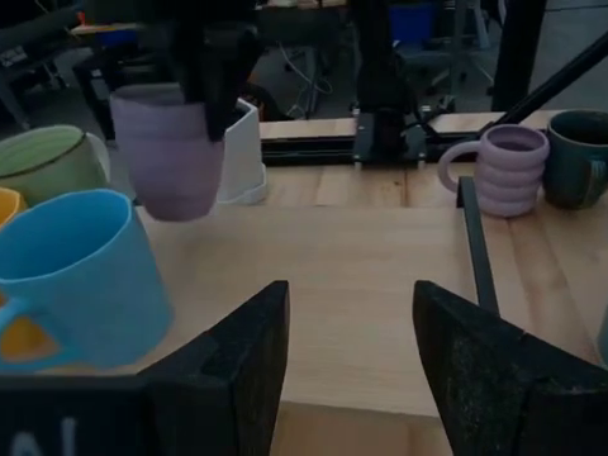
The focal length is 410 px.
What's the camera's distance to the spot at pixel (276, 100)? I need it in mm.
about 3280 millimeters
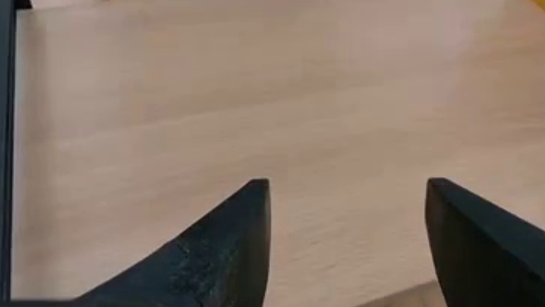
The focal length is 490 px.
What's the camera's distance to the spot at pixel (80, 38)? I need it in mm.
about 253 millimeters
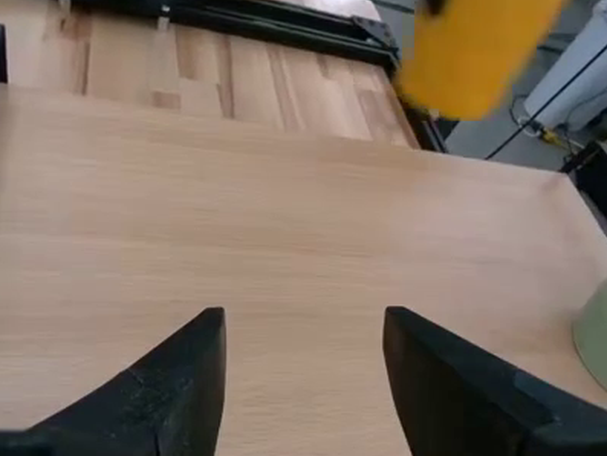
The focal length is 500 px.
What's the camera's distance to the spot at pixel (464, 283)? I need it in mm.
about 290 millimeters
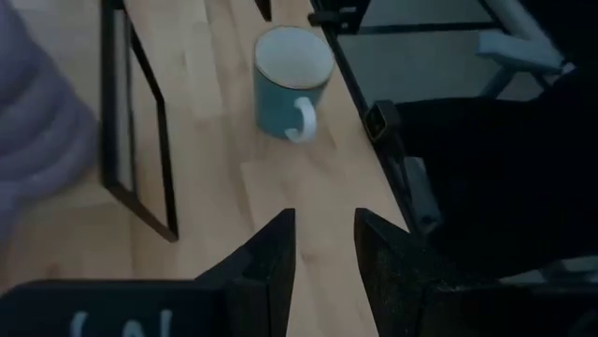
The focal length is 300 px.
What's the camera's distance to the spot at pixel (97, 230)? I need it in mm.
about 336 millimeters
